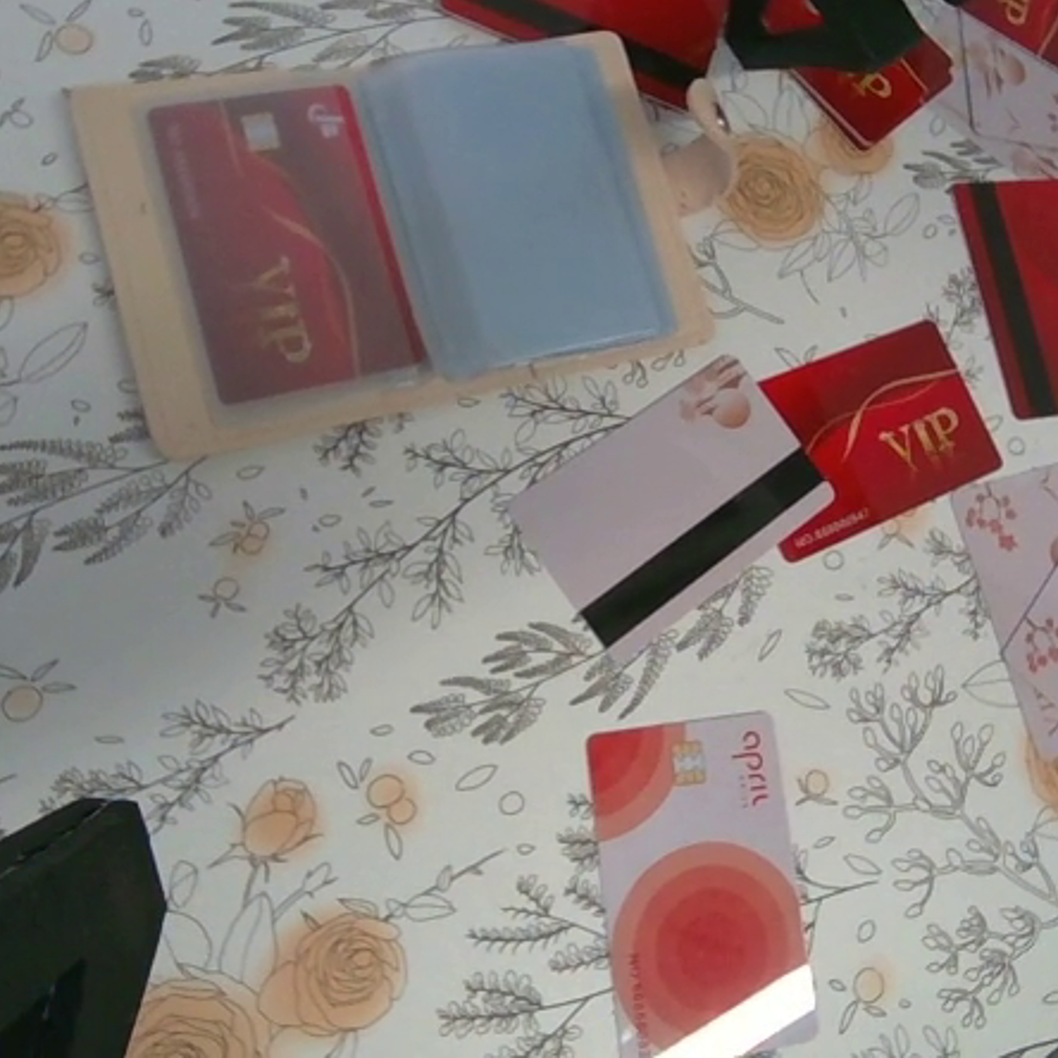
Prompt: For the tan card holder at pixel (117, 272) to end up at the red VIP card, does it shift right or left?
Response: right

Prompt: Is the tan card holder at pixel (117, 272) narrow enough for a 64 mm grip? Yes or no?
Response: No.

